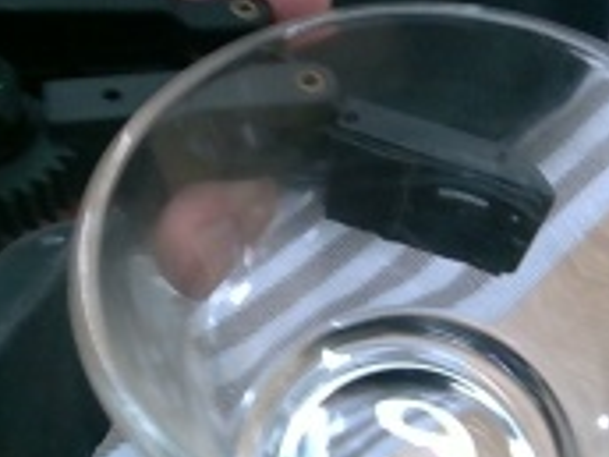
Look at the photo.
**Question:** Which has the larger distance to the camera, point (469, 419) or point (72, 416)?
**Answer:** point (469, 419)

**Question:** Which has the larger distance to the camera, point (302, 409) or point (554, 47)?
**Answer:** point (302, 409)

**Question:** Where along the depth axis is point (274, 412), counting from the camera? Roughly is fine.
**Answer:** about 0.13 metres

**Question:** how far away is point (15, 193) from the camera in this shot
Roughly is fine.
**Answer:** about 0.12 metres

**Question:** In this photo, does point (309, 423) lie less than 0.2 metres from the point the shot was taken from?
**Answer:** yes

